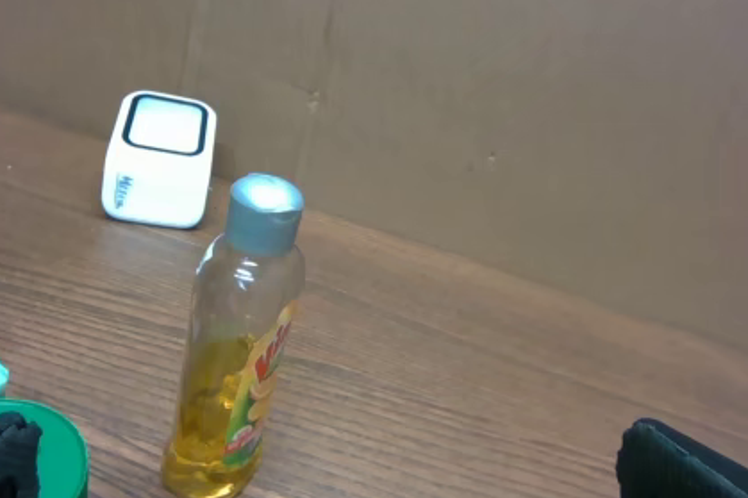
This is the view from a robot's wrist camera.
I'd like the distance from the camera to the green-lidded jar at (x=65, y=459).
19.4 cm
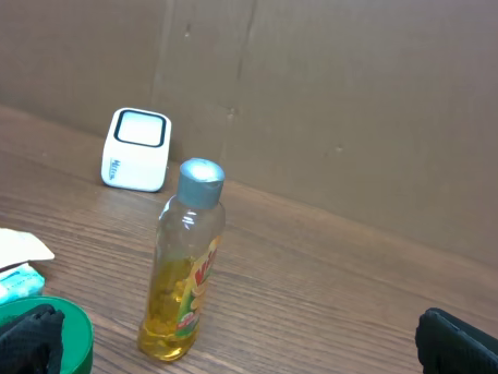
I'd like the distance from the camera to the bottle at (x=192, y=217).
23.9 cm
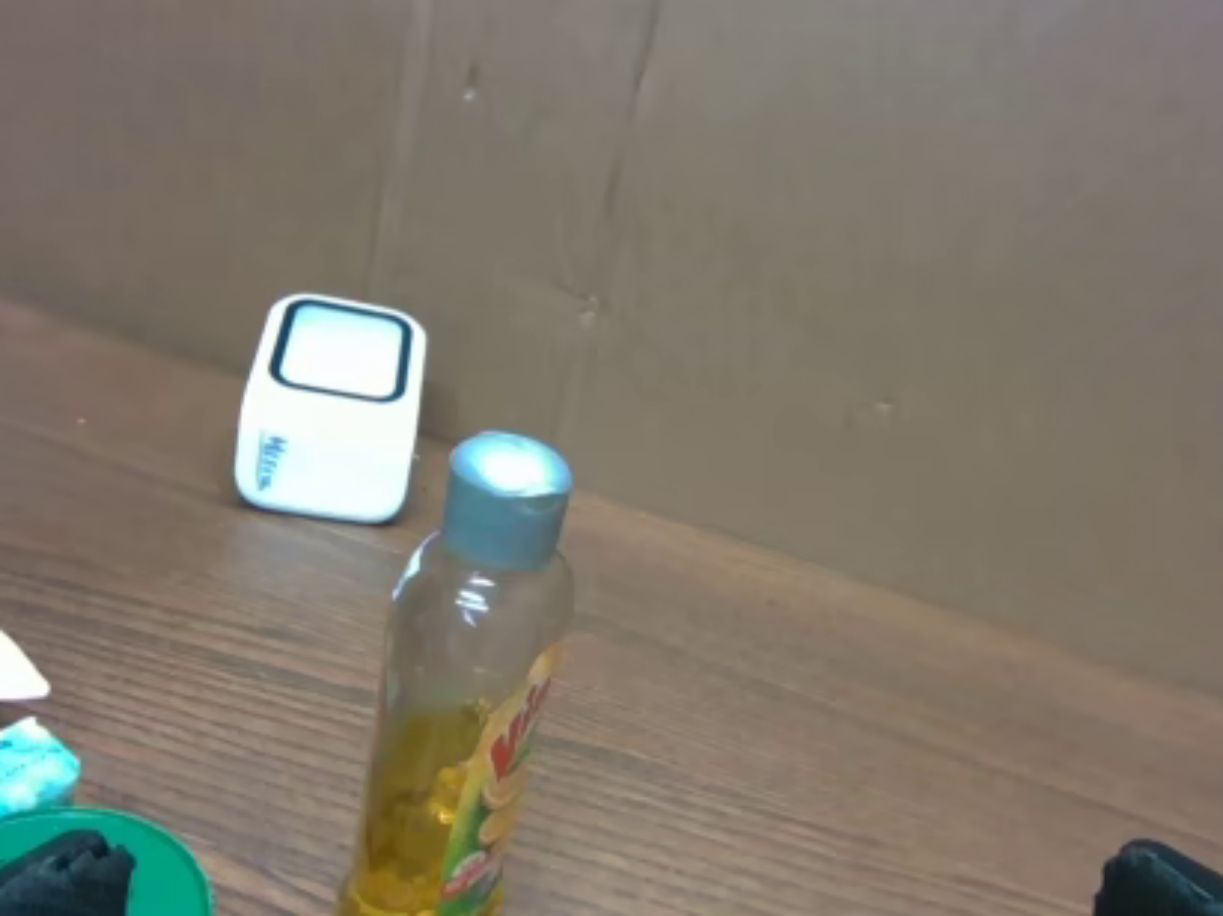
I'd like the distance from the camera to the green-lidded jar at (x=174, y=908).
19.4 cm
